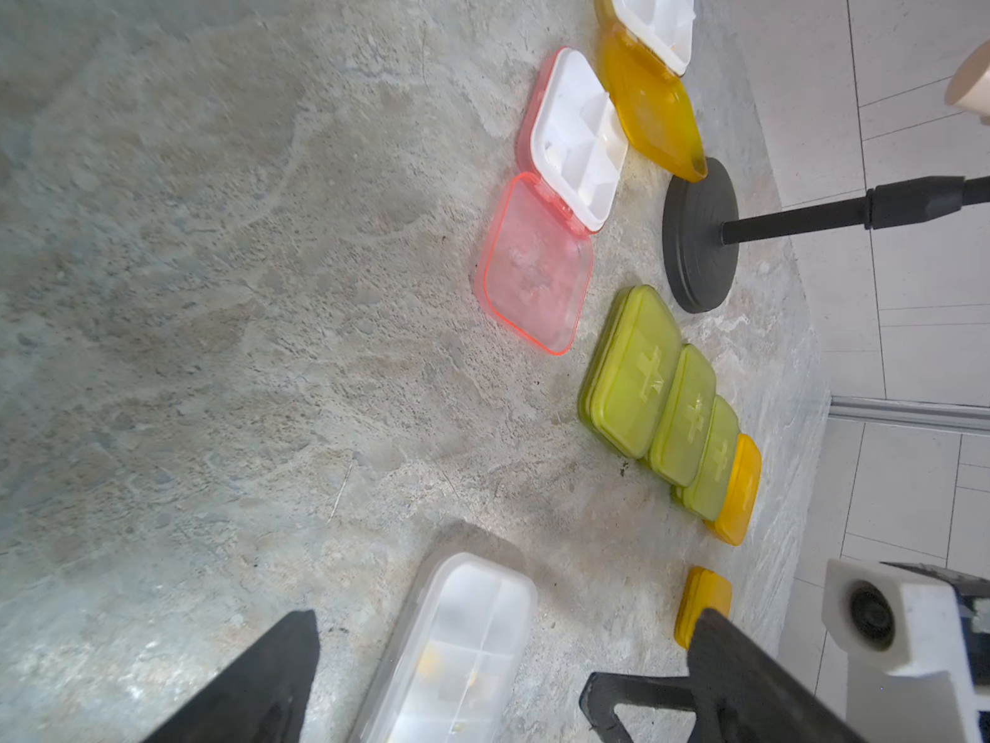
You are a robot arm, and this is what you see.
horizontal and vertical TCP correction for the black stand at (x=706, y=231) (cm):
16 right and 4 up
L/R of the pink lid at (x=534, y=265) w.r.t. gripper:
right
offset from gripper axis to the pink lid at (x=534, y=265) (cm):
2 right and 4 up
